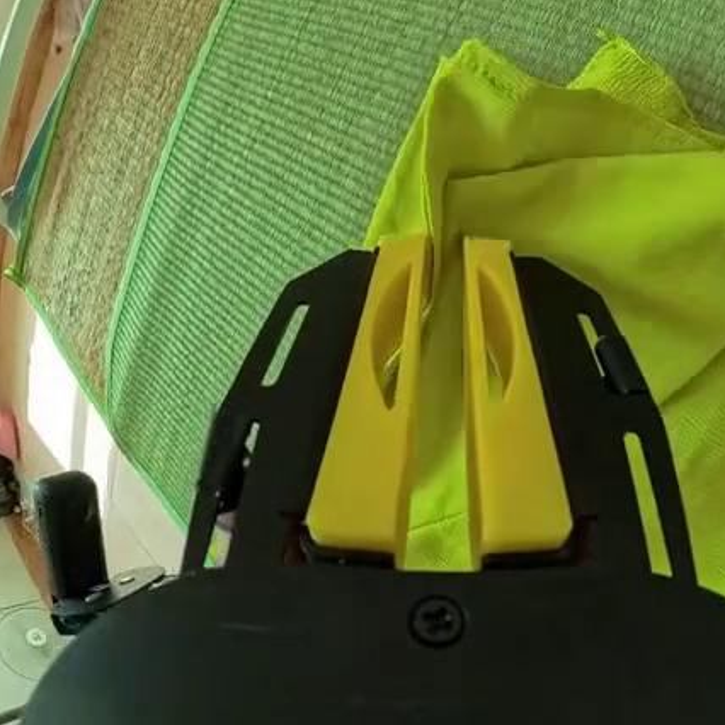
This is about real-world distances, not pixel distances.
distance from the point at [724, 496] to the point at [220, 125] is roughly 15.2 inches
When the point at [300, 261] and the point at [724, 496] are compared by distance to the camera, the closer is the point at [724, 496].
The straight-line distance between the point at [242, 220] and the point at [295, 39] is 5.1 inches.
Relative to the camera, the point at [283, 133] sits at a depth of 11.2 inches.
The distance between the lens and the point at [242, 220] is 12.5 inches.
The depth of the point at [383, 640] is 2.0 inches.
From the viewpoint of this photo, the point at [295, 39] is 10.6 inches away.
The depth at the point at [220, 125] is 12.6 inches.
